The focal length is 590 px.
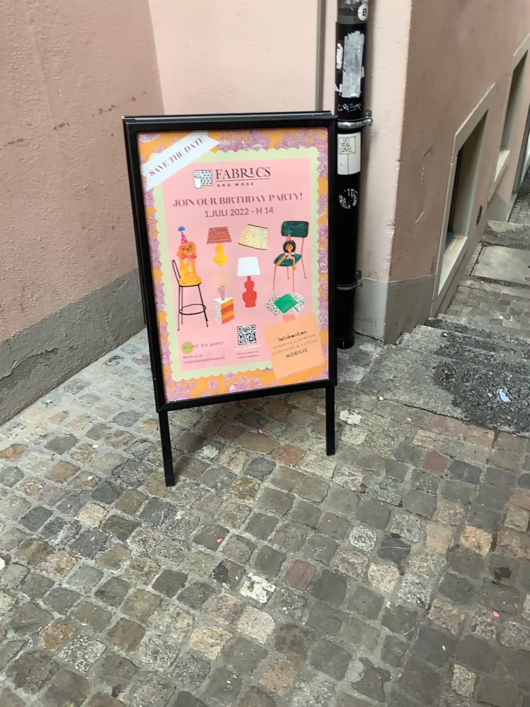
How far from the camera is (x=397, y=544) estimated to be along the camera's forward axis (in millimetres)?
1799

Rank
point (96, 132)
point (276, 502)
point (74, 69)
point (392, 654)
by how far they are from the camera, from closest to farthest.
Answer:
point (392, 654) < point (276, 502) < point (74, 69) < point (96, 132)

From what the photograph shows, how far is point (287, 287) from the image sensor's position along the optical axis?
192 cm

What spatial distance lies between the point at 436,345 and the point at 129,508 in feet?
5.52

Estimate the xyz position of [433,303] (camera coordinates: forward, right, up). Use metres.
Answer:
(3.82, 1.10, 0.27)

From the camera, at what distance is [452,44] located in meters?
2.81

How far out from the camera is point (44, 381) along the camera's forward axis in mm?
2342

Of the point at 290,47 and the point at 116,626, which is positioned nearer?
the point at 116,626

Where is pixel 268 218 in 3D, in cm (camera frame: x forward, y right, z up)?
(185, 1, 40)

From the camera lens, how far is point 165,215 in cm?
176

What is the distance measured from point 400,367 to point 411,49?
128cm

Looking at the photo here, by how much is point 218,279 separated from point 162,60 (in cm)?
114

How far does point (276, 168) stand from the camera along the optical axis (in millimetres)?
1810

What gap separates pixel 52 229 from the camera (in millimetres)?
2176

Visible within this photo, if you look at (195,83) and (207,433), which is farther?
(195,83)

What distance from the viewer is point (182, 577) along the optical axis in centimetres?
168

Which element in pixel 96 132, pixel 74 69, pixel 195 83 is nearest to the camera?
pixel 74 69

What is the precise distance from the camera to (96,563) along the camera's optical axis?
1712 millimetres

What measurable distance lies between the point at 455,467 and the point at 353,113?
4.46ft

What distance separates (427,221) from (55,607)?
2.51 m

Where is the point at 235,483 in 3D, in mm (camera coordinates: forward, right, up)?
(2012, -100, -471)

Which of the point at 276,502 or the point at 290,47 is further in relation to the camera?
the point at 290,47

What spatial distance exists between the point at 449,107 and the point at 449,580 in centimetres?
233
